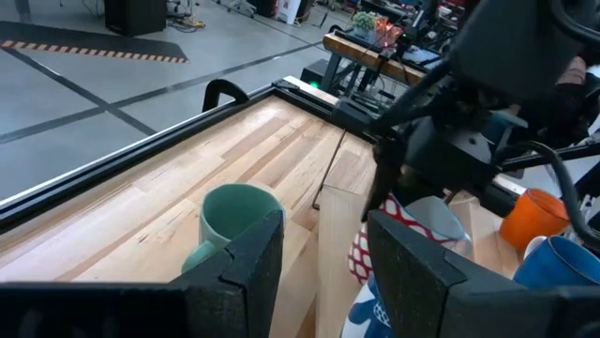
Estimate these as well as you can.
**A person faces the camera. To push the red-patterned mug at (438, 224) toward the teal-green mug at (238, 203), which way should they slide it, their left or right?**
right

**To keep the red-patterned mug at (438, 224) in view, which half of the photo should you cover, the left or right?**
left

